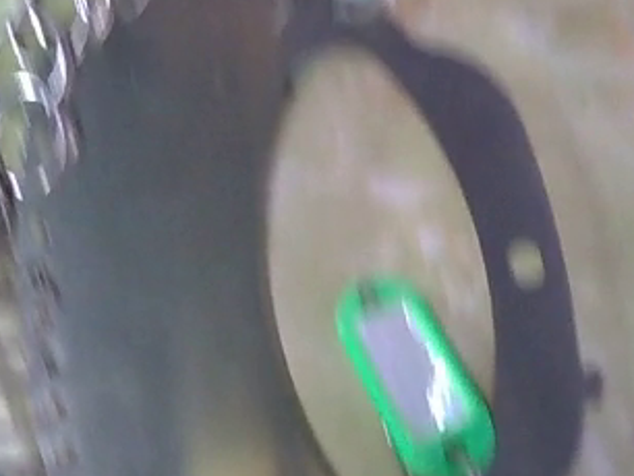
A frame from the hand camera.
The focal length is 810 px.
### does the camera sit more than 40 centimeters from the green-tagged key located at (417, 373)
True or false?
False

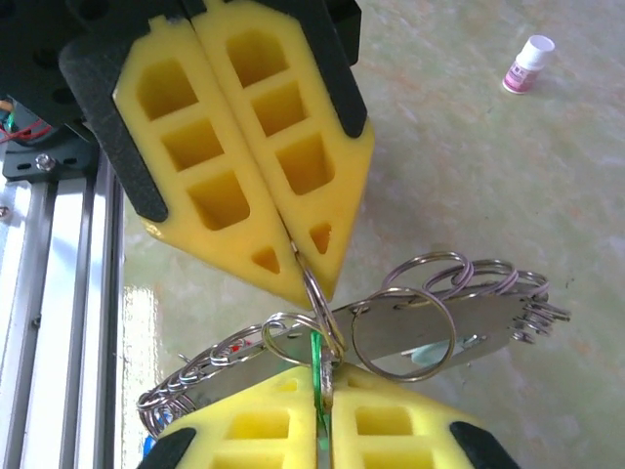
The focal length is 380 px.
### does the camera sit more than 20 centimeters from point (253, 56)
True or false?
False

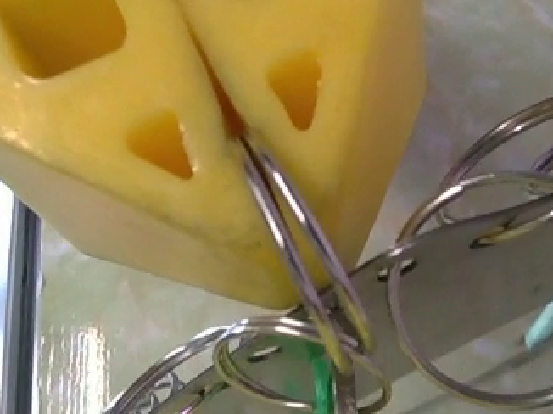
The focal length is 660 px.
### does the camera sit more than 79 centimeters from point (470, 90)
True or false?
False

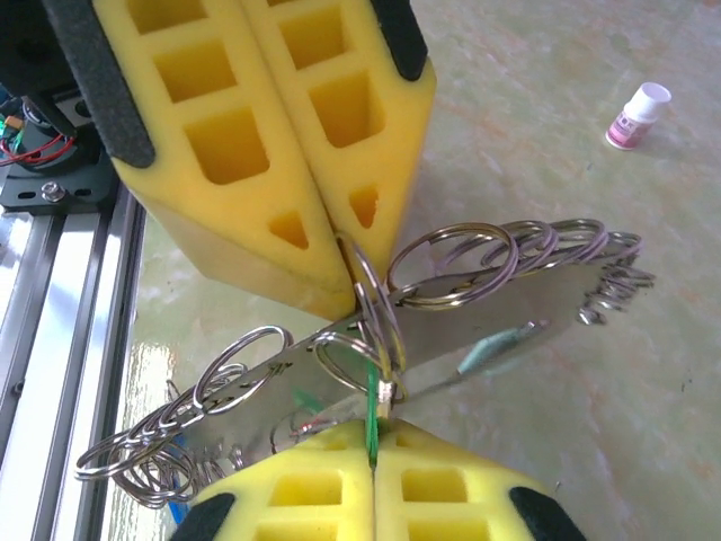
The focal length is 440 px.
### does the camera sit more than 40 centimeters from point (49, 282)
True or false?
False

